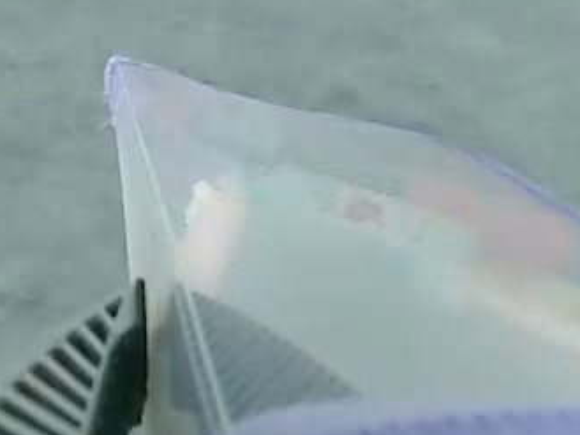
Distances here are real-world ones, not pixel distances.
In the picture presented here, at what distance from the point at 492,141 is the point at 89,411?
0.327 m

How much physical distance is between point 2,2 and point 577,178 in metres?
0.285

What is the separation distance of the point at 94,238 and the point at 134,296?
0.651 feet

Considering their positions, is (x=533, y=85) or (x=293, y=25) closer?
(x=293, y=25)

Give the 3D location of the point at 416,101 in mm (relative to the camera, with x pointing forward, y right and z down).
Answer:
(391, 61, -56)

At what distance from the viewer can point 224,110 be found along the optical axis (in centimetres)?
36.0

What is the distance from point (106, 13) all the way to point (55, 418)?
28.9cm

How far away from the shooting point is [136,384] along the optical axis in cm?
12.1

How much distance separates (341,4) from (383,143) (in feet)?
0.250

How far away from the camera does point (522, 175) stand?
0.395m

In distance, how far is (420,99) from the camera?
0.392 metres

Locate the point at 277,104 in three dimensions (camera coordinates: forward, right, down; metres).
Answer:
(0.367, -0.006, -0.052)

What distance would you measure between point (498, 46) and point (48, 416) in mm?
363

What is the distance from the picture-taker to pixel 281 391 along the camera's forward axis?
0.102m

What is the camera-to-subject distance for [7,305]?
1.004ft

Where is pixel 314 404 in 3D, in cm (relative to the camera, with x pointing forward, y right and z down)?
(9.9, 0.3, 2.3)

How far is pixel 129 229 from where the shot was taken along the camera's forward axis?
1.074 ft

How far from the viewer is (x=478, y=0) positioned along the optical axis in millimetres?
421

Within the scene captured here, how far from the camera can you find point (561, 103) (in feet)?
1.365
